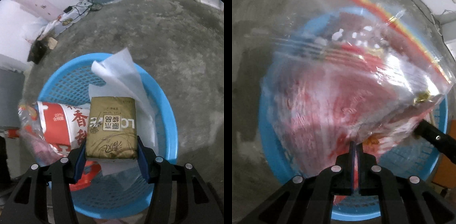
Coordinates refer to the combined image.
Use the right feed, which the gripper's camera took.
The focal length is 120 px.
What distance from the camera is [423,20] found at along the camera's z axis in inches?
18.69

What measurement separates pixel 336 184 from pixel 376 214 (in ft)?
0.335

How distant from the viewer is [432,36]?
0.504 meters

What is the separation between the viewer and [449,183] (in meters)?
0.399

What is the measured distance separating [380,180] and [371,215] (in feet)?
0.309

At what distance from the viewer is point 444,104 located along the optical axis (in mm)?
152

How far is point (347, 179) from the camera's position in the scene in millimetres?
70

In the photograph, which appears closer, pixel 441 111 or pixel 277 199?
pixel 277 199

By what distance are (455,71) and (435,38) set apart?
352 mm

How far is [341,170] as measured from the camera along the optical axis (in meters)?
0.075

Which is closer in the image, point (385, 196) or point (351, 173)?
point (385, 196)

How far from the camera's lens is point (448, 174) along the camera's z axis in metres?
0.443

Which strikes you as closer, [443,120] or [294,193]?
[294,193]

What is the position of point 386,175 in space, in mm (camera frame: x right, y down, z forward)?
(26, 40, 67)

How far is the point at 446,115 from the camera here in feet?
0.497

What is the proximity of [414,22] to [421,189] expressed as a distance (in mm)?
715

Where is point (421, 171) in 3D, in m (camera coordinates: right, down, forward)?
(0.121, 0.095, 0.151)

